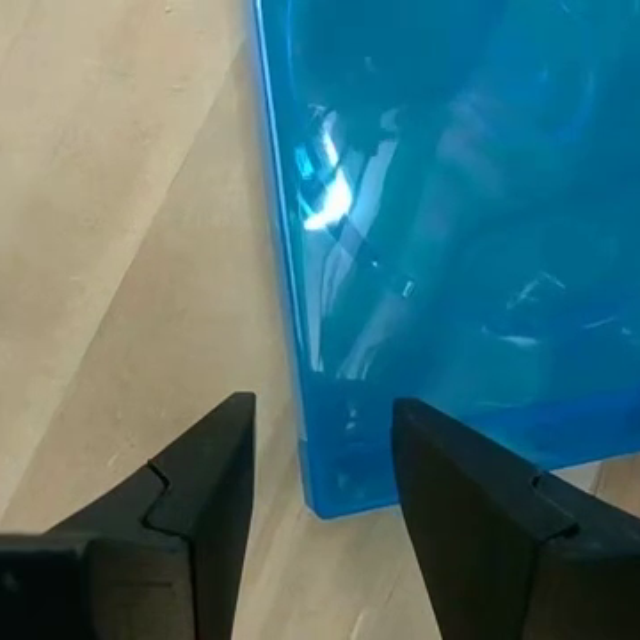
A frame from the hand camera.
gripper has to go left to reach the blue case @ (514, 152)?
No.

Along the approach direction, how far is the blue case @ (514, 152) past the fingertips (millimetres)? Digits only.
54

